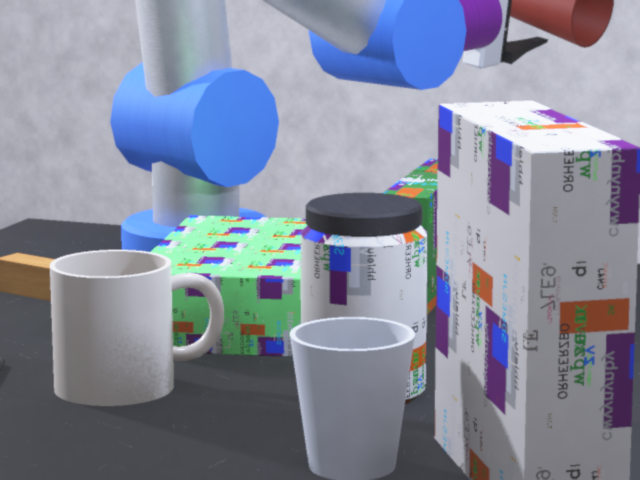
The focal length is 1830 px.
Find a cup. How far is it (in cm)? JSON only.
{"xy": [352, 393], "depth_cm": 105.5}
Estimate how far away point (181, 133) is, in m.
1.549
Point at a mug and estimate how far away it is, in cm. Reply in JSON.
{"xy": [120, 326], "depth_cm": 120.6}
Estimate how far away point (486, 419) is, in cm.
103.6
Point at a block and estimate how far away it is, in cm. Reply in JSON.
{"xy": [26, 276], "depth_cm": 150.0}
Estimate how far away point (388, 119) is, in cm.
404.3
